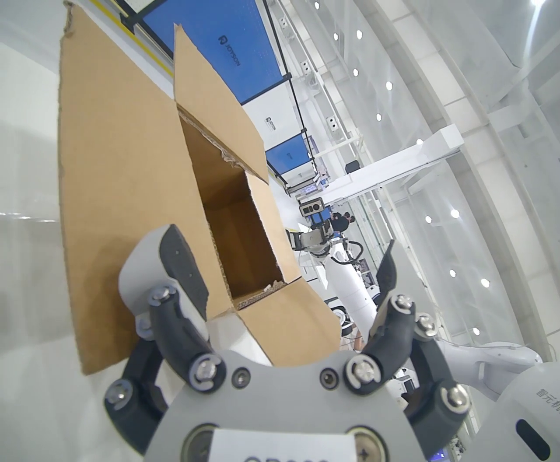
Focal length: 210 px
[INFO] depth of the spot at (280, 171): 17.6 ft.
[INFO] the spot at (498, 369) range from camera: 1.3 ft.
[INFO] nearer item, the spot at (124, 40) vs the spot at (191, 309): The spot at (191, 309).
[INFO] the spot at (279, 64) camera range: 8.6 ft.
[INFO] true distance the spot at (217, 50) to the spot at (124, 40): 3.0 ft.
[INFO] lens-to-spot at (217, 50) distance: 7.0 ft.
